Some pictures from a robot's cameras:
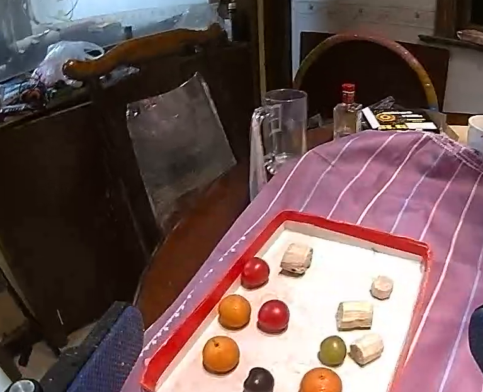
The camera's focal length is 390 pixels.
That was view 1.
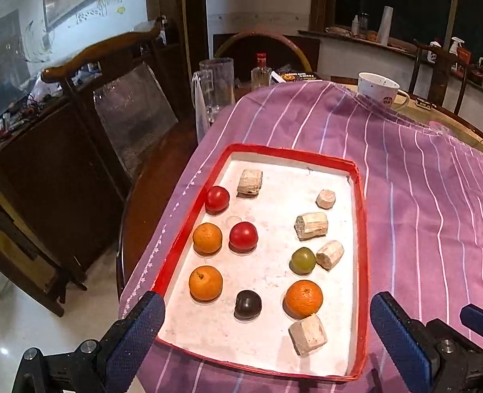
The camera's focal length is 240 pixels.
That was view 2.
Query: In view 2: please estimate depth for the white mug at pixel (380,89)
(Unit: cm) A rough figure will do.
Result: The distance between the lens and the white mug at pixel (380,89) is 44 centimetres.
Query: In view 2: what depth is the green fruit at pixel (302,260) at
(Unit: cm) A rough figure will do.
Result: The distance between the lens and the green fruit at pixel (302,260) is 24 centimetres.
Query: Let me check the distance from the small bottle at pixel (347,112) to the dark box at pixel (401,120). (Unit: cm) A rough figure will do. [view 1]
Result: Measured point to point, the small bottle at pixel (347,112) and the dark box at pixel (401,120) are 15 centimetres apart.
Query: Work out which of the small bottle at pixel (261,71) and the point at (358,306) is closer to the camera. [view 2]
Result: Of the small bottle at pixel (261,71) and the point at (358,306), the one in front from the camera's view is the point at (358,306).
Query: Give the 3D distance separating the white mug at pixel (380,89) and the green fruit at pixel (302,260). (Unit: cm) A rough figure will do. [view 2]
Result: The distance separating the white mug at pixel (380,89) and the green fruit at pixel (302,260) is roughly 44 centimetres.
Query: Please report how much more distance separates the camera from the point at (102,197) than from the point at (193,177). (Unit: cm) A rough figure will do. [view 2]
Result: The front-to-back separation from the point at (193,177) back to the point at (102,197) is 72 centimetres.
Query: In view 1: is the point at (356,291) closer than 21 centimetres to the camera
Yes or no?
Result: No.
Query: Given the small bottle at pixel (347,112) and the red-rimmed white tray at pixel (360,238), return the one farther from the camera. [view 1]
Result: From the camera's viewpoint, the farther of the small bottle at pixel (347,112) and the red-rimmed white tray at pixel (360,238) is the small bottle.
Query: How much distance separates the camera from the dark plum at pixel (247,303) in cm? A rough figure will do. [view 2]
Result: Along the camera's viewing axis, the dark plum at pixel (247,303) is 21 centimetres out.
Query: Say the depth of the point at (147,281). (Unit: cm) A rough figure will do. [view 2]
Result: The range from the camera to the point at (147,281) is 27 centimetres.
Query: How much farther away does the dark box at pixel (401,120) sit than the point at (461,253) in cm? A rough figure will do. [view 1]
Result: The depth of the dark box at pixel (401,120) exceeds that of the point at (461,253) by 40 centimetres.
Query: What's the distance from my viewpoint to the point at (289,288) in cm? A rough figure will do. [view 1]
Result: The depth of the point at (289,288) is 43 centimetres.
